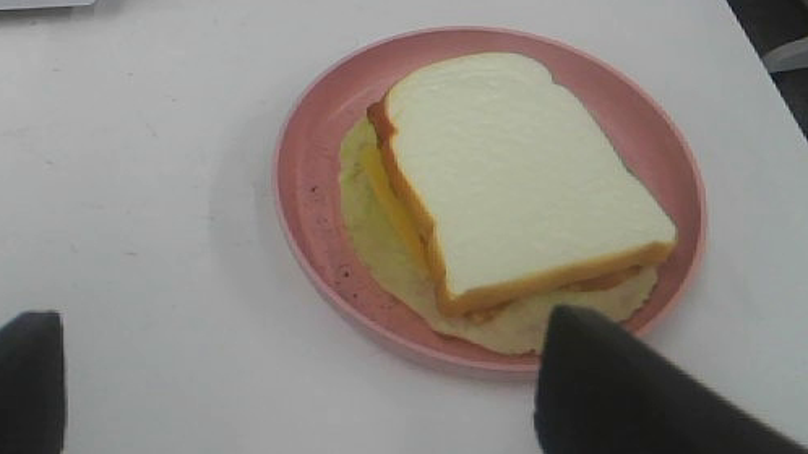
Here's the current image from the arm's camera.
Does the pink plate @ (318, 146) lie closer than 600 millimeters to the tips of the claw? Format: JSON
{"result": true}

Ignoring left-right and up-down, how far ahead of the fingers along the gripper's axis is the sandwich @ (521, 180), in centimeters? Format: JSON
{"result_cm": 24.2}

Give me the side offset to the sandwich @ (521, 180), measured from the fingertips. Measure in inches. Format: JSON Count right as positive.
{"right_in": 4.2}

